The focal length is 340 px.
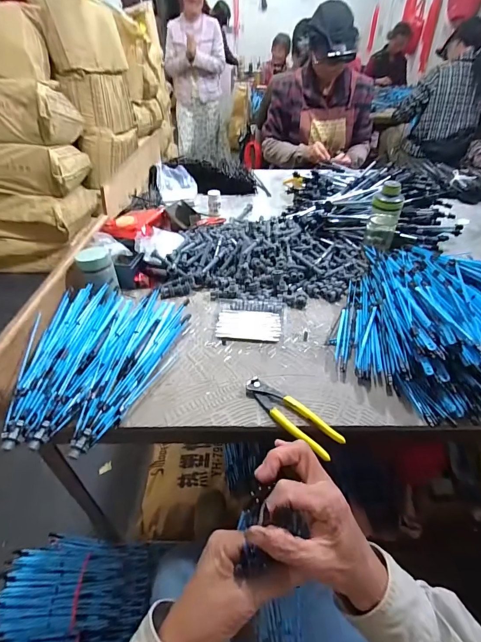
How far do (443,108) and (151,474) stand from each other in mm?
2055

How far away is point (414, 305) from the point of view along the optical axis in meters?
0.555

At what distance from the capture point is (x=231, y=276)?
75.3 cm

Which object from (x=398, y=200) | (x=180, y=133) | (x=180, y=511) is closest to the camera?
(x=398, y=200)

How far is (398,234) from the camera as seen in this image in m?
0.827

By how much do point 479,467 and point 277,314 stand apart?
2.697 ft

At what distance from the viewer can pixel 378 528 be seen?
3.166 ft

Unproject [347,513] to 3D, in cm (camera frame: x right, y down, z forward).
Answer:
(8.5, 15.3, 27.1)

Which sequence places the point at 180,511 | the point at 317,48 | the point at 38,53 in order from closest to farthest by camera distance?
the point at 180,511 < the point at 317,48 < the point at 38,53

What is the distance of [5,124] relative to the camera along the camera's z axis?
1673mm

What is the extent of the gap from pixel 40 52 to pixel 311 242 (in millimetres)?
1832

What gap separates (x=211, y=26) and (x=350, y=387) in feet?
8.242

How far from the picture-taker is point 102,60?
1902 mm

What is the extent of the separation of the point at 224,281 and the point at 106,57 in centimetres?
195.1

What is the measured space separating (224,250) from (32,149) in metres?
1.544

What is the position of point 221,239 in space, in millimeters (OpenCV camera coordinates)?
(-45, -193, 822)

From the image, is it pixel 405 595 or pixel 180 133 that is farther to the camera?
pixel 180 133

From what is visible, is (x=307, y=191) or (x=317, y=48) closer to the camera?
(x=307, y=191)

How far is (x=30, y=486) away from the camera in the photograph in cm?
117.5

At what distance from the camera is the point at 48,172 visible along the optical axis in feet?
5.942

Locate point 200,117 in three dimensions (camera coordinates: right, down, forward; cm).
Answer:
(-27.6, -142.3, 242.0)

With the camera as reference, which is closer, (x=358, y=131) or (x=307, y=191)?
(x=307, y=191)

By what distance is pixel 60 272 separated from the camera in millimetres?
656
